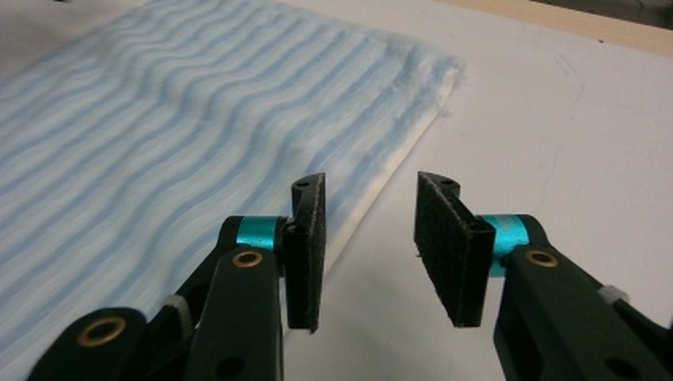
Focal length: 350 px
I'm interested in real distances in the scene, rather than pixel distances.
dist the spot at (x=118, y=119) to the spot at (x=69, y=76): 68 millimeters.
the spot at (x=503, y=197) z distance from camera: 153 millimeters.
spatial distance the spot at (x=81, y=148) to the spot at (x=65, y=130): 22 millimeters.
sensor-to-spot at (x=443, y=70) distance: 208 millimeters.
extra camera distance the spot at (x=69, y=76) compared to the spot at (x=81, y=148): 41 millimeters.
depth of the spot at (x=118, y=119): 200 millimeters.
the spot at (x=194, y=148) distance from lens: 182 millimeters.
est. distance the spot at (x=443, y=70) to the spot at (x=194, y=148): 151 millimeters.
